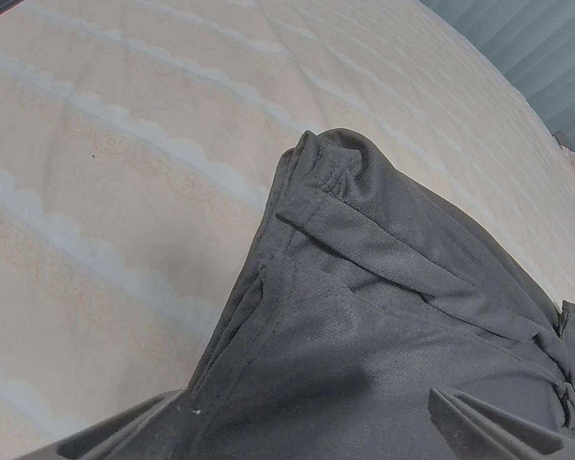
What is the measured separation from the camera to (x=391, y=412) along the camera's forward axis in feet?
0.386

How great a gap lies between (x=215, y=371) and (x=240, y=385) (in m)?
0.013

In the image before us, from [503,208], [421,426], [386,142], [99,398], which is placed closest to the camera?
[99,398]

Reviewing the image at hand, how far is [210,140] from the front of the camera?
6.44 inches

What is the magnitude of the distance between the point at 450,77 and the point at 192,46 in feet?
1.545

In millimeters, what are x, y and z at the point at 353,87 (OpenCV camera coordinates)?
(65, -149, 250)

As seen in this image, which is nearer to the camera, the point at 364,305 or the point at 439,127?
the point at 364,305

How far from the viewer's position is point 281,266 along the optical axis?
0.136 m

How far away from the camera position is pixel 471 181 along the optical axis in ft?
0.890

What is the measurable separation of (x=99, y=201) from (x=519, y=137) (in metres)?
0.799

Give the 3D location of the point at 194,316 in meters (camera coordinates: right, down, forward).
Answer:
(-0.045, 0.040, 0.117)

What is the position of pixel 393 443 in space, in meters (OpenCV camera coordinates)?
(0.059, 0.120, 0.109)

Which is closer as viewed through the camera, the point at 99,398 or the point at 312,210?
the point at 99,398

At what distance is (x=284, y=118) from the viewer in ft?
0.638

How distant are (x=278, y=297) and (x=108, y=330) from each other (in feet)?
0.272

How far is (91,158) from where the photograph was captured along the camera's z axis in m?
0.131

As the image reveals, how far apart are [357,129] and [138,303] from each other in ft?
0.690

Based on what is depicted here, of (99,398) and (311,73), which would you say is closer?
(99,398)

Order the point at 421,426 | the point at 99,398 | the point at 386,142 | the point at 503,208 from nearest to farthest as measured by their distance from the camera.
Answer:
the point at 99,398 → the point at 421,426 → the point at 386,142 → the point at 503,208

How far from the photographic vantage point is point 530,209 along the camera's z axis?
0.338 meters

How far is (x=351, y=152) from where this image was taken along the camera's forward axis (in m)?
0.162

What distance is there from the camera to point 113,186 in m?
0.130

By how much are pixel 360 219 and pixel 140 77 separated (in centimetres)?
18.7
